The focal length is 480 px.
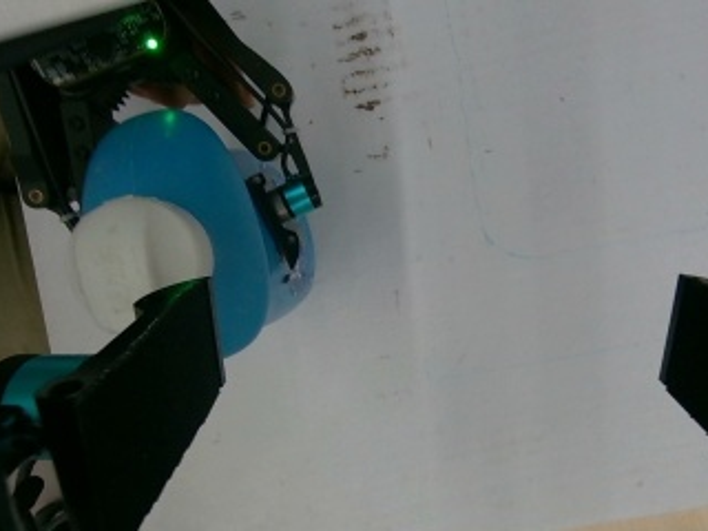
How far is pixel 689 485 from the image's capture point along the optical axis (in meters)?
0.323

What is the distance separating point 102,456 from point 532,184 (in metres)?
0.306

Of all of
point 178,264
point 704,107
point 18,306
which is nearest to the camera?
point 178,264

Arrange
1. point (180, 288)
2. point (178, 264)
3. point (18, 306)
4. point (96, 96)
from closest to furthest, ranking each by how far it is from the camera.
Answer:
point (180, 288) → point (178, 264) → point (96, 96) → point (18, 306)

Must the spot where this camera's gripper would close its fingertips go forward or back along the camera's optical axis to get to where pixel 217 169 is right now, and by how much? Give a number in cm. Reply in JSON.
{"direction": "forward", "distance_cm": 4.4}

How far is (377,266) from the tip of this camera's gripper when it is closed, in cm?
21.4

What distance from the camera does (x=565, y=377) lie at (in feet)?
1.059

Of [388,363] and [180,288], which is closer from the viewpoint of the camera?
[180,288]

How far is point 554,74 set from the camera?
1.019 ft

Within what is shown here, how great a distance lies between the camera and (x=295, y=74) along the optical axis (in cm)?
32.0

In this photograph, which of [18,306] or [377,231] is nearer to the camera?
[377,231]

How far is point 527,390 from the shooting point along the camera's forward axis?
1.065 ft

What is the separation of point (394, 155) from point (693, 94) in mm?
207

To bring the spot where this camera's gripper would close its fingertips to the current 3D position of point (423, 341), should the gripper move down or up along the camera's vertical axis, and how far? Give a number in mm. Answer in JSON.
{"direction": "down", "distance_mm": 46}

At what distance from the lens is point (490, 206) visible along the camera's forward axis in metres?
0.318

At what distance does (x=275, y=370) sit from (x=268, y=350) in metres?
0.014

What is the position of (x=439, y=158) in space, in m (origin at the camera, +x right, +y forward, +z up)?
(0.057, 0.318, 0.072)

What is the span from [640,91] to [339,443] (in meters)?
0.315

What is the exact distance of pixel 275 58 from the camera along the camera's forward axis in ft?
1.050

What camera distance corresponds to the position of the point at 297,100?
321 millimetres

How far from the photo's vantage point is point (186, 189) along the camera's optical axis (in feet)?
0.489

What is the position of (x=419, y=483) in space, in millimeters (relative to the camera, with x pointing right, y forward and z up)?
(46, 332, -152)

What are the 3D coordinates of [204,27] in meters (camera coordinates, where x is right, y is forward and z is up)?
(-0.054, 0.179, 0.087)

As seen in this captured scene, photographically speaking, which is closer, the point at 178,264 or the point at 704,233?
the point at 178,264

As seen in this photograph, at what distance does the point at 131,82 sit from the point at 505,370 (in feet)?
0.894

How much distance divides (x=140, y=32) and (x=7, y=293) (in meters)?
0.393

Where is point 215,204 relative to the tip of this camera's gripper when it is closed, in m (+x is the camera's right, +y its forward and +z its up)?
(-0.059, 0.040, 0.025)
